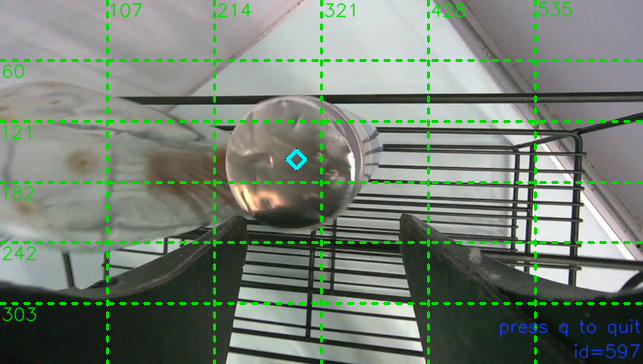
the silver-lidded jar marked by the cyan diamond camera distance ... 130 mm
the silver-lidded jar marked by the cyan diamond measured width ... 56 mm
